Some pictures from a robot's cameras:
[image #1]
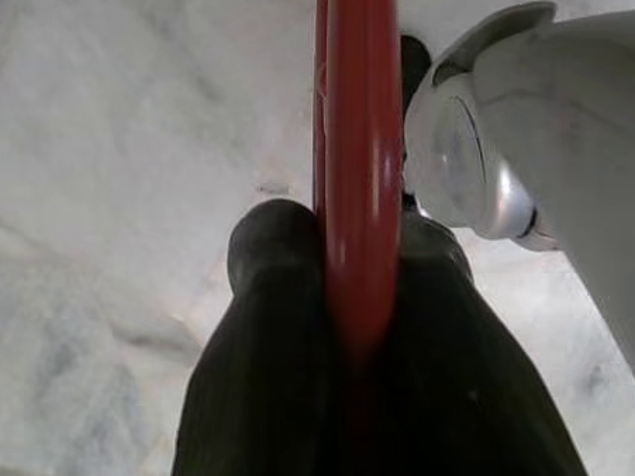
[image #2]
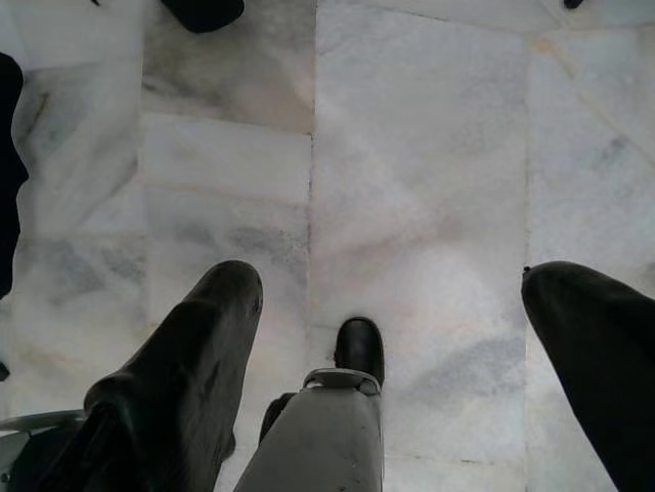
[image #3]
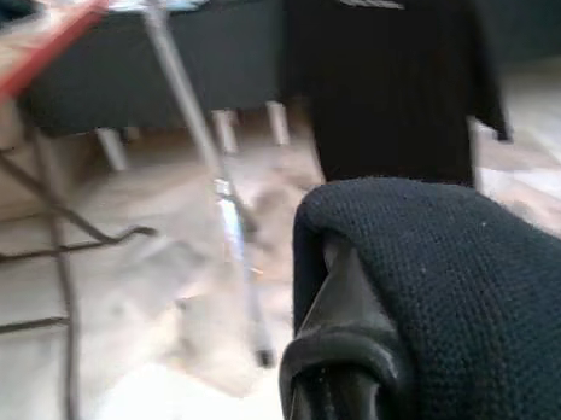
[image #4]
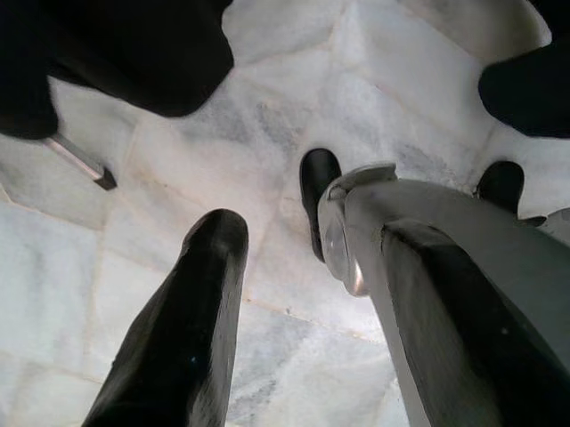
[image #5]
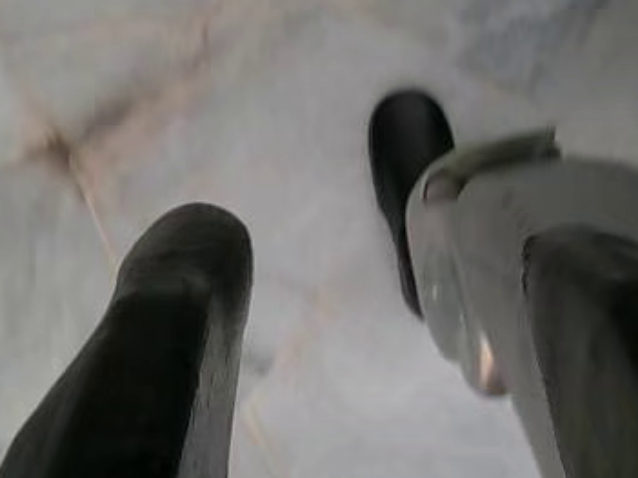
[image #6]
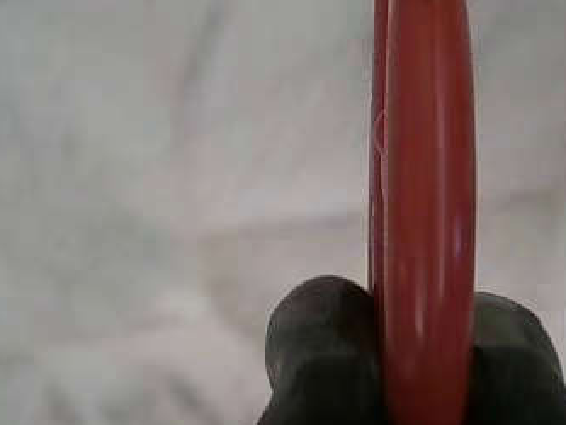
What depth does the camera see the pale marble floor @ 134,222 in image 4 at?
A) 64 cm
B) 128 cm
A
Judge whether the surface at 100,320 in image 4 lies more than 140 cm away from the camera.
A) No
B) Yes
A
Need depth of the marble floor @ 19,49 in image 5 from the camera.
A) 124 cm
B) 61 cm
B
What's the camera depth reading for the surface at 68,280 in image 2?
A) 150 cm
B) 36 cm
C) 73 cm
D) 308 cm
C
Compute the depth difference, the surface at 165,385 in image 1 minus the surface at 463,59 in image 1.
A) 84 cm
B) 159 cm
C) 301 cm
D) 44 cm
D
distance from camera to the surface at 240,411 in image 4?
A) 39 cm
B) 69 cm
B
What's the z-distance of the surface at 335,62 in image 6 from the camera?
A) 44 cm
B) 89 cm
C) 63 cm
C
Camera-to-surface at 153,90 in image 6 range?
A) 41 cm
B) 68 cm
B
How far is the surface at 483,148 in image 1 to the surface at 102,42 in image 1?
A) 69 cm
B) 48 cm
B
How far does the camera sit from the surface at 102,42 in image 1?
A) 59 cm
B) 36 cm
A
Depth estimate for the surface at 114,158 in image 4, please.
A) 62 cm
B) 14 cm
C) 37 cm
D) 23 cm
A
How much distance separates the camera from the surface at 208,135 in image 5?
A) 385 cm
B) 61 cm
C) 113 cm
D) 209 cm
B
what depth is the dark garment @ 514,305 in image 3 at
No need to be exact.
6 cm
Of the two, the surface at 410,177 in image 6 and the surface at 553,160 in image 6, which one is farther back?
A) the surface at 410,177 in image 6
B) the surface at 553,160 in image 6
B
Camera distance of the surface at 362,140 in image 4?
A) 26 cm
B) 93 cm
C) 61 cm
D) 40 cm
C
